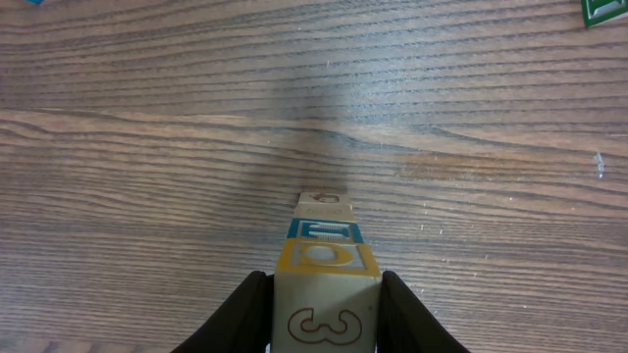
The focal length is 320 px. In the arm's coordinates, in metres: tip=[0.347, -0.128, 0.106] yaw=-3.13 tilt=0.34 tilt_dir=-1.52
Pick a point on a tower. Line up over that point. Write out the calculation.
Tower: at (324, 258)
Where the gripper would land: (312, 289)
Offset right in the picture ≈ 0.003 m
Offset up in the picture ≈ 0.011 m
Picture right, in the arm's axes = (cos(yaw), sin(yaw)) = (cos(-3.13), sin(-3.13)) = (-1.000, -0.012)
Picture up, in the arm's axes = (-sin(yaw), cos(yaw)) = (0.012, -1.000)
Move = offset right × picture right + offset up × picture up = 0.003 × (-1.000, -0.012) + 0.011 × (0.012, -1.000) = (-0.003, -0.011) m
Goal = tip + move = (0.347, -0.128) + (-0.003, -0.011) = (0.344, -0.139) m
Distance to move = √((-0.003)² + (-0.011)²) = 0.011 m
Lined up before the move (within 0.02 m)? 0.011 < 0.02, so yes
